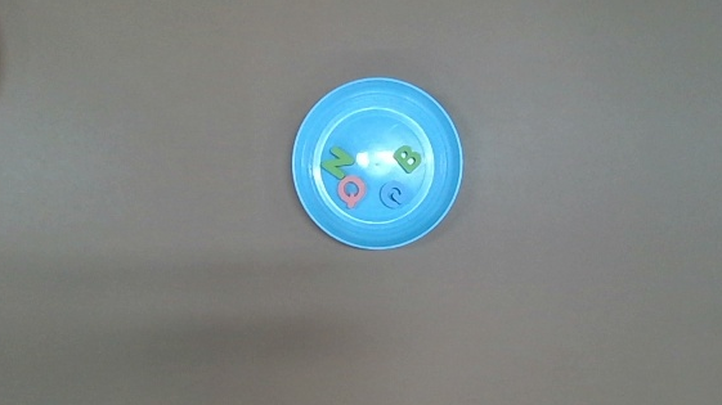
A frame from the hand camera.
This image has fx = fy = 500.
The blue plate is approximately 19.7 centimeters in width.
